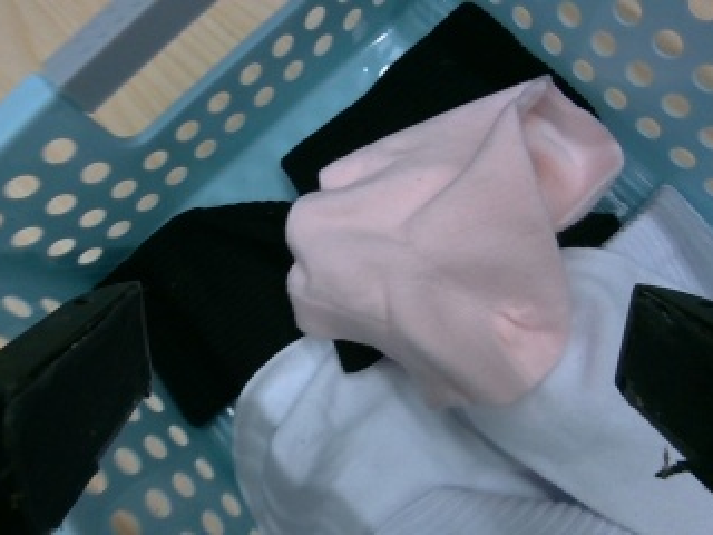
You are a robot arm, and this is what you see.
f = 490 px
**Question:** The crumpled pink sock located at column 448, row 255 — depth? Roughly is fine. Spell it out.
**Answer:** Fourteen centimetres

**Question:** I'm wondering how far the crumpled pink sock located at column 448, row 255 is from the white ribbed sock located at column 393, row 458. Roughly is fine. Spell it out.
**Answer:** Eight centimetres

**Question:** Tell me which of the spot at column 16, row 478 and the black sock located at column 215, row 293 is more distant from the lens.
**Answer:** The black sock located at column 215, row 293

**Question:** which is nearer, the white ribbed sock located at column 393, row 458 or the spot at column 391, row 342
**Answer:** The spot at column 391, row 342

